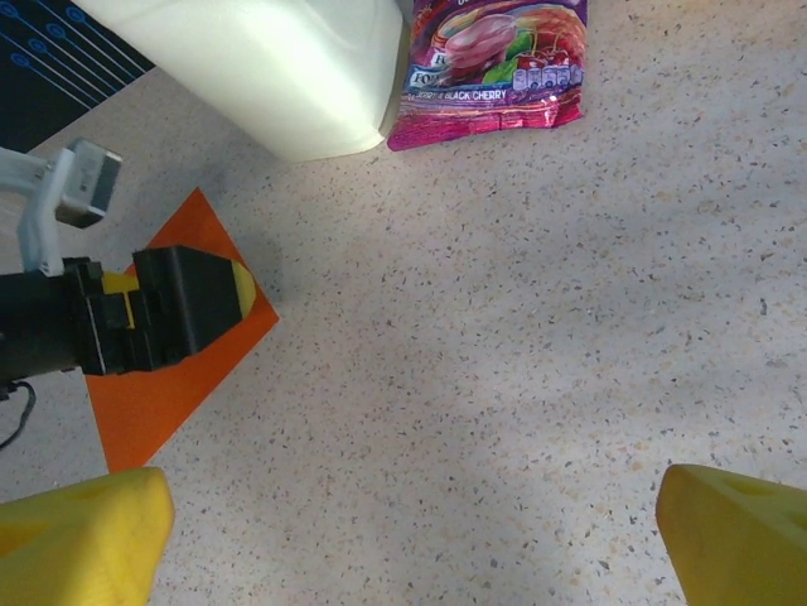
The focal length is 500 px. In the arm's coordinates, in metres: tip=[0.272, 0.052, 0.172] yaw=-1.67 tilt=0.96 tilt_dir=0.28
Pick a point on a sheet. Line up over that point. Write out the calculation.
Sheet: at (164, 398)
Going straight down, the gripper lands at: (579, 507)
Offset right in the picture ~ -0.306 m
Offset up in the picture ~ 0.085 m
Picture right, in the arm's axes = (cos(yaw), sin(yaw)) = (cos(-1.67), sin(-1.67)) = (-0.099, -0.995)
Picture up, in the arm's axes = (-sin(yaw), cos(yaw)) = (0.995, -0.099)
Move = offset right * picture right + offset up * picture up = -0.306 * (-0.099, -0.995) + 0.085 * (0.995, -0.099) = (0.115, 0.296) m
Target = tip + move = (0.272, 0.052) + (0.115, 0.296) = (0.387, 0.348) m
Distance to move = sqrt(0.115**2 + 0.296**2) = 0.318 m
Lined up to begin with (within 0.02 m)? 0.318 >= 0.02, so no
